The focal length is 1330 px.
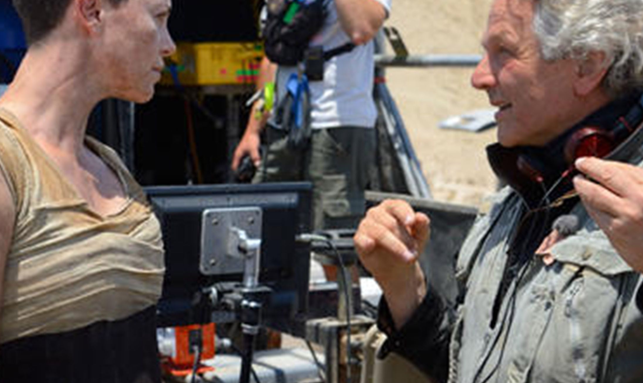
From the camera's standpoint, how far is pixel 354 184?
628cm

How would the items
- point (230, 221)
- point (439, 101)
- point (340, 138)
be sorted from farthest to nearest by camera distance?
1. point (439, 101)
2. point (340, 138)
3. point (230, 221)

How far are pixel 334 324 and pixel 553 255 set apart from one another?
7.12 ft

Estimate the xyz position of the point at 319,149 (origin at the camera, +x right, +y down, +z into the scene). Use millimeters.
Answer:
(-10, -194, 6241)

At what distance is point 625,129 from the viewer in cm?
261

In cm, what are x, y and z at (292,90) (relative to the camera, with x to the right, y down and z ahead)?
(-13, -47, 618)

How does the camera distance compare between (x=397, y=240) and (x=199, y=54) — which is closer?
(x=397, y=240)

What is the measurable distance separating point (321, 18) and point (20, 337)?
4.05 m

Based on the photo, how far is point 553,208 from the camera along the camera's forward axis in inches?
106

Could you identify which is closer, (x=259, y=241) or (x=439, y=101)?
(x=259, y=241)

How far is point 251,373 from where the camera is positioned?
436cm

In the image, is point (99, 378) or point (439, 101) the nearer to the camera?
point (99, 378)

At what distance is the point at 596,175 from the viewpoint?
7.31 ft

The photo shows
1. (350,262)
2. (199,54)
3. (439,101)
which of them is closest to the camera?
(350,262)

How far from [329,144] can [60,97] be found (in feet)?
12.4

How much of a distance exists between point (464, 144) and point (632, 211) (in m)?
19.2

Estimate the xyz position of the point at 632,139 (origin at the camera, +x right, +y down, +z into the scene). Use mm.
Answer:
(604, -101, 2594)

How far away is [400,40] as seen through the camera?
7230mm

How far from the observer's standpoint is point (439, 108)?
22.8 meters

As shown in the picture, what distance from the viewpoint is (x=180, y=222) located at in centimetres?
372

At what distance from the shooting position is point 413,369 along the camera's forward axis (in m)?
3.21

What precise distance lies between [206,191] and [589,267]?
151cm

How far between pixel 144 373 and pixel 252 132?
164 inches
